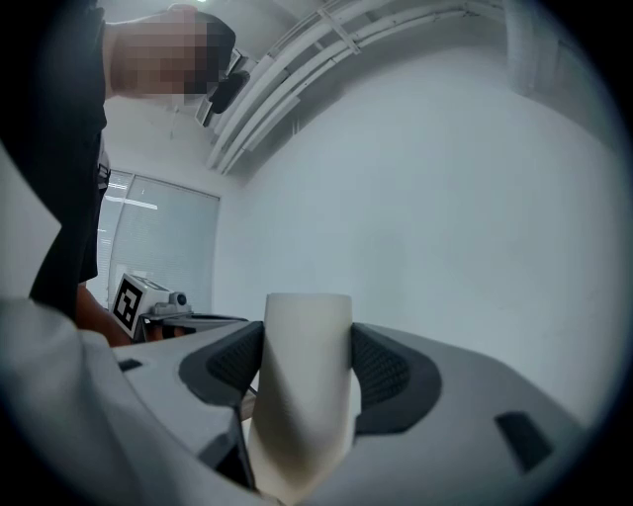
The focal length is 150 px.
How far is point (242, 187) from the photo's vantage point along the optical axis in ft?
5.943

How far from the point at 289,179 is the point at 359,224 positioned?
0.763 m

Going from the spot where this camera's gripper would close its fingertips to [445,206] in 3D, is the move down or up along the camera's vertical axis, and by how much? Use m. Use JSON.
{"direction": "up", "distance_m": 0.236}

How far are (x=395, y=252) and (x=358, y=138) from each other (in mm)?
713

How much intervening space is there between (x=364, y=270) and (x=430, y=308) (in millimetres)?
325

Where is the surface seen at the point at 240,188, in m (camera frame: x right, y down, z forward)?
(-1.007, -0.854, 1.789)

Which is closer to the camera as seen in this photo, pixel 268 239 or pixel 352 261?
pixel 352 261

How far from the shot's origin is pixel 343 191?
2.610 ft

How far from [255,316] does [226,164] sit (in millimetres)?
1742

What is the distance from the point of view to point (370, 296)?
641 mm

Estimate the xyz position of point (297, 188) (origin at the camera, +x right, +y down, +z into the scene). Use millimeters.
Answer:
(-141, -474, 1054)

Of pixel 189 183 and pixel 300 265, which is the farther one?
pixel 189 183

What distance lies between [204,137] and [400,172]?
2.335 metres

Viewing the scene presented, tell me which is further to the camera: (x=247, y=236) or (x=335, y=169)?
(x=247, y=236)

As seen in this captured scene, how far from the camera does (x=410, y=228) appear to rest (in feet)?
1.842

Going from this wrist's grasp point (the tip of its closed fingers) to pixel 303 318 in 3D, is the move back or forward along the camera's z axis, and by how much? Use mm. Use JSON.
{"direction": "back", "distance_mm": 25}

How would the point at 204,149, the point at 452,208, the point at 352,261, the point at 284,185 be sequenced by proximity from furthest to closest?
1. the point at 204,149
2. the point at 284,185
3. the point at 352,261
4. the point at 452,208

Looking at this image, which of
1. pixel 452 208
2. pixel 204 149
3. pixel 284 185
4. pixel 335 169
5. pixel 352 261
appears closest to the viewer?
pixel 452 208

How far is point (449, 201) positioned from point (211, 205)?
6.769 ft

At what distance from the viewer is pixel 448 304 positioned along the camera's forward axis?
0.435 metres

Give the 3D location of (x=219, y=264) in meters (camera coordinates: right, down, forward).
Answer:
(-1.061, 0.136, 1.465)

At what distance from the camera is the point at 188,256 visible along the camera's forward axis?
4.093 ft

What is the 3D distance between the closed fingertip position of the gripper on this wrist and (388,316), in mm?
613

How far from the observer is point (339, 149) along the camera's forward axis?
33.26 inches

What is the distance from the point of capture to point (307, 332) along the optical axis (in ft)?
0.256

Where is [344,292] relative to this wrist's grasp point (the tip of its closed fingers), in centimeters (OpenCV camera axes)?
(14.8, 14.6, 61.3)

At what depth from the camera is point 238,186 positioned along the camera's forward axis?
1.773 meters
